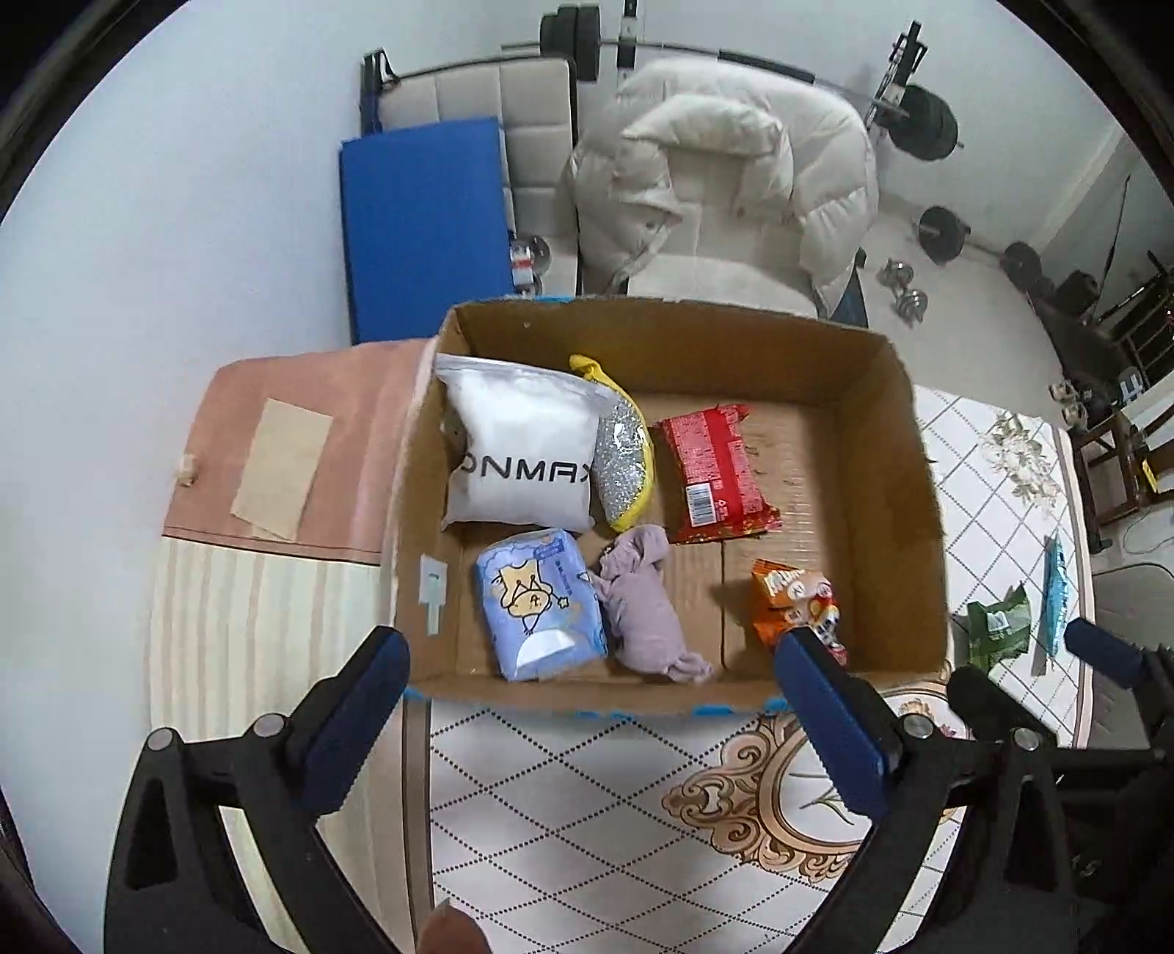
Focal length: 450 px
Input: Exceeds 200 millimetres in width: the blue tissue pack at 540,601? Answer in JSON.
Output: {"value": false}
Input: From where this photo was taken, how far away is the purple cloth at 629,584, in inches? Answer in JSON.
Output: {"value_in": 11.3}
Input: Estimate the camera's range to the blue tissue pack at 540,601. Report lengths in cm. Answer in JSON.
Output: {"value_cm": 29.4}
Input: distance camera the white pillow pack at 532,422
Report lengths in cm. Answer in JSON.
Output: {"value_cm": 27.5}
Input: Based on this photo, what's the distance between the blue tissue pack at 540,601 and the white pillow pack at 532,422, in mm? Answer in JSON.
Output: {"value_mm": 118}
